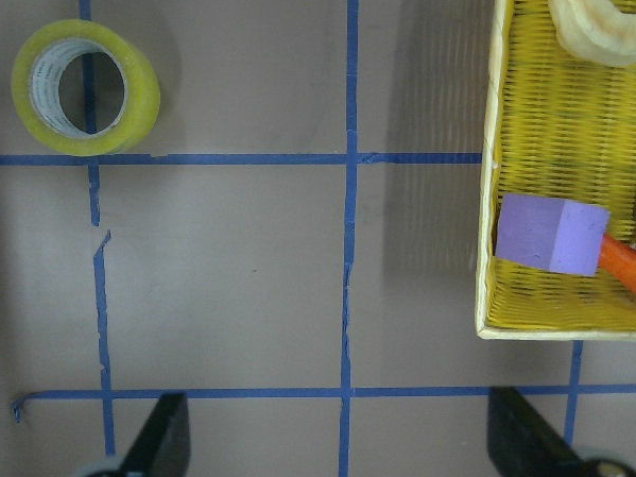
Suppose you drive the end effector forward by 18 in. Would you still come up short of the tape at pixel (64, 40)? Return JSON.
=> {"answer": false}
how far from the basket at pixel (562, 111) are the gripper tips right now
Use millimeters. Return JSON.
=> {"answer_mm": 407}
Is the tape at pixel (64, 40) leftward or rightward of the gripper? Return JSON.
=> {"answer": "left"}
